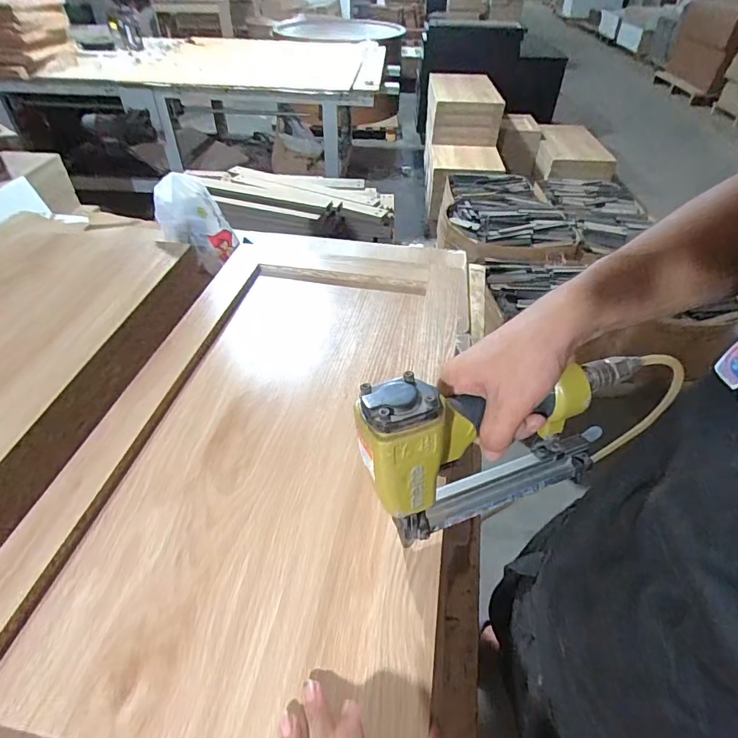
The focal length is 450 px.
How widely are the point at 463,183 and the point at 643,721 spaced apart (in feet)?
8.02

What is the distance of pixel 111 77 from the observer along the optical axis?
82.35 inches

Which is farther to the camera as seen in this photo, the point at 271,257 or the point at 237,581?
the point at 271,257

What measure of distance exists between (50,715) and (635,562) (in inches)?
17.20

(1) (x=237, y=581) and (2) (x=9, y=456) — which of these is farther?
(2) (x=9, y=456)

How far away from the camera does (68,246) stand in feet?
2.85

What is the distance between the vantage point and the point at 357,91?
2245 mm

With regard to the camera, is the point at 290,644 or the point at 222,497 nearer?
the point at 290,644

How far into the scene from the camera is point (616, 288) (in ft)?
1.14

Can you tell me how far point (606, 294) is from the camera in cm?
34.5

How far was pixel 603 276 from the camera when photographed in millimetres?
350

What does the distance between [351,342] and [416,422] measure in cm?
35.2

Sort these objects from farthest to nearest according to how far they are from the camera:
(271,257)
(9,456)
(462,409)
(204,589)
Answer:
1. (271,257)
2. (9,456)
3. (204,589)
4. (462,409)

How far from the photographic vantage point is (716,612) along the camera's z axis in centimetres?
23.3

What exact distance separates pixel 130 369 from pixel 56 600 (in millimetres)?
404

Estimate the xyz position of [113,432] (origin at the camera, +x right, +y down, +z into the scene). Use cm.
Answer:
(-30.1, 7.5, 53.2)

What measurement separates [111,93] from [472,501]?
2642 millimetres

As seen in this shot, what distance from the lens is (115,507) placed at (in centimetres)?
45.9

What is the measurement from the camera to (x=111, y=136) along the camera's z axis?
91.50 inches

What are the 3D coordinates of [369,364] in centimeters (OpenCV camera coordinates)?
(0.0, -0.6, 62.8)

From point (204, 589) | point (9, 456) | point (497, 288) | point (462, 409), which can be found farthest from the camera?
point (497, 288)

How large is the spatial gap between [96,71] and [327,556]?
2566 millimetres

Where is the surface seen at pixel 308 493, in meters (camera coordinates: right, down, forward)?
(-0.064, 0.132, 0.478)
